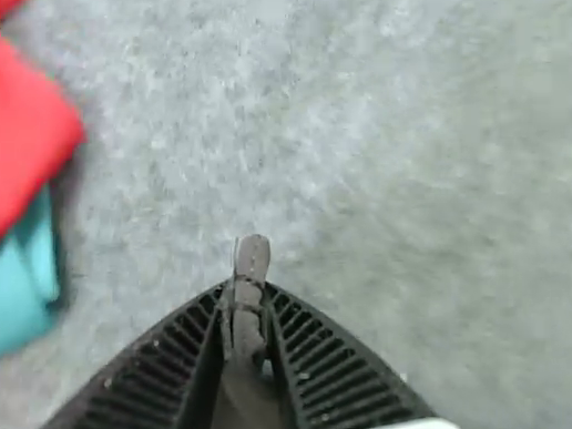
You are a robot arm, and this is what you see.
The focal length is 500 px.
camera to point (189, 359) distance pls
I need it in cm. 9.9 cm
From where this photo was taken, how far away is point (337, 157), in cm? 18.5 cm
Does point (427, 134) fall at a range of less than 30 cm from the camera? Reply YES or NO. YES
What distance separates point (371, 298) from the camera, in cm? 18.9 cm
